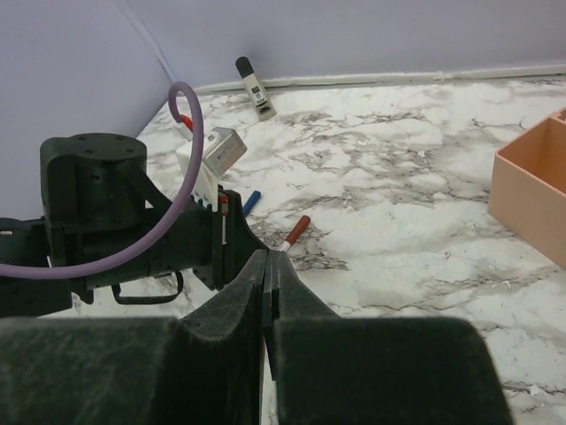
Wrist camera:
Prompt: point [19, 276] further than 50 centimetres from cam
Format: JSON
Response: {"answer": false}

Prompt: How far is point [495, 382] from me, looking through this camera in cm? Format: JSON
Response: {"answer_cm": 3.2}

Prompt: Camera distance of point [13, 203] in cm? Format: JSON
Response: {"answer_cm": 59.7}

